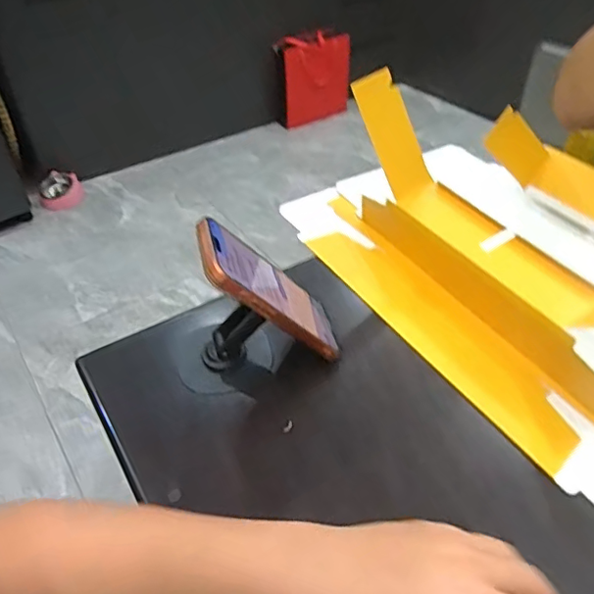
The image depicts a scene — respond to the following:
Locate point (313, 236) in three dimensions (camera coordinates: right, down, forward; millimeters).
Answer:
(19, -72, 661)

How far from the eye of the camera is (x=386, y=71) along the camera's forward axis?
56.0 centimetres

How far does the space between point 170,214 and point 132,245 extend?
223 mm

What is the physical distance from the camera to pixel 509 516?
0.406 m

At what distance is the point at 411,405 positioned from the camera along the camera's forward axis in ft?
1.551

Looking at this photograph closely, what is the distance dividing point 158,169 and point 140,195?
14.8cm

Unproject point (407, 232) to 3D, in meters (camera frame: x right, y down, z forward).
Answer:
(0.119, -0.069, 0.592)

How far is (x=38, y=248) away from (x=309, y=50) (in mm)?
1332

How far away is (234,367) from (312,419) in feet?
0.291

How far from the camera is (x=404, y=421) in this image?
18.16 inches

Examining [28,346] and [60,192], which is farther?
[60,192]

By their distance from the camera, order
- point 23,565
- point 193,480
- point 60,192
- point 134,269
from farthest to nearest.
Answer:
point 60,192, point 134,269, point 193,480, point 23,565

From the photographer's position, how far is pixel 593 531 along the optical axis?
393 mm

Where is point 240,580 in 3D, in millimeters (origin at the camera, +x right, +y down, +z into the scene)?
(-29, 148, 286)

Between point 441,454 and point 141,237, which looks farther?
point 141,237

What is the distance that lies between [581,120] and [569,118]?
0.015 meters

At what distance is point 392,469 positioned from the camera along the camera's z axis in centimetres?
43.8

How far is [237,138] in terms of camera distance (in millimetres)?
2606

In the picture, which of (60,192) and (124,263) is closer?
(124,263)

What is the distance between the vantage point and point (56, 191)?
2333 mm

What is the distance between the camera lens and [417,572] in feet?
0.906

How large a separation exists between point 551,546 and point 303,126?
7.732ft

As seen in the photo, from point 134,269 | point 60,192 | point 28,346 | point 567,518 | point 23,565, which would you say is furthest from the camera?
point 60,192
